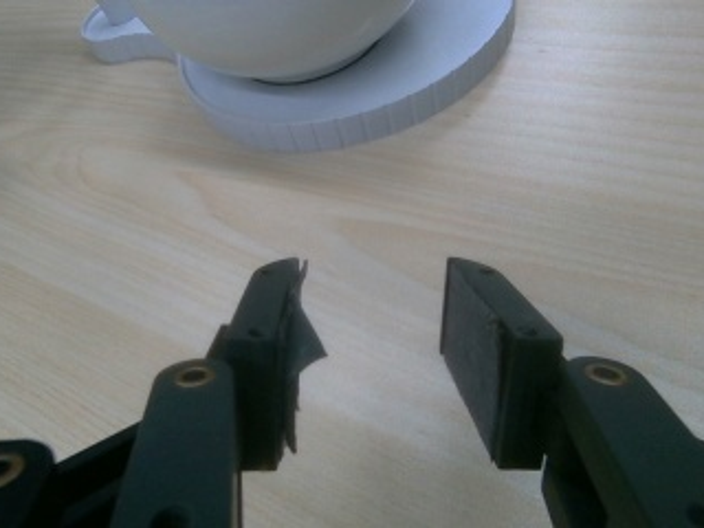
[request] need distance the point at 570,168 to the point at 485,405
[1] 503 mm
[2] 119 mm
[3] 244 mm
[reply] 2
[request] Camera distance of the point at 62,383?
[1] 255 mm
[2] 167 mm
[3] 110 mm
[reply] 2
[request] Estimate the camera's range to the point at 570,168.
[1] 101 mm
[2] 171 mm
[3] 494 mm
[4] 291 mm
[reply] 2
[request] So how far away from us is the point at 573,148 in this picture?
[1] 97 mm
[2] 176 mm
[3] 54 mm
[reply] 2
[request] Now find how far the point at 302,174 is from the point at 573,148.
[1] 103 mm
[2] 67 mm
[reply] 1
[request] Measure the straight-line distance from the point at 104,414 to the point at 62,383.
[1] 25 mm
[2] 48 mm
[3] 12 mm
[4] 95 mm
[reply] 1
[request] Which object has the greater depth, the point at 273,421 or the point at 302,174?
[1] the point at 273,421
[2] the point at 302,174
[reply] 2
